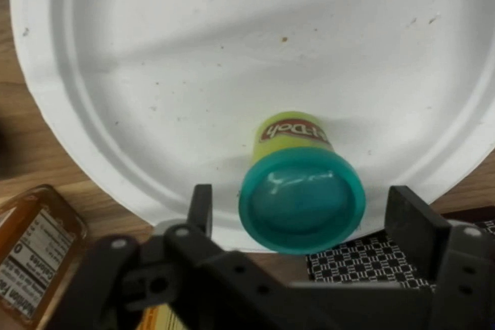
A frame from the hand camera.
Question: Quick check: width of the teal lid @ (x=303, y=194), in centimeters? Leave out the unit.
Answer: 4.9

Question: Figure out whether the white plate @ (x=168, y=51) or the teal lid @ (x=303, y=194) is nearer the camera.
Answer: teal lid

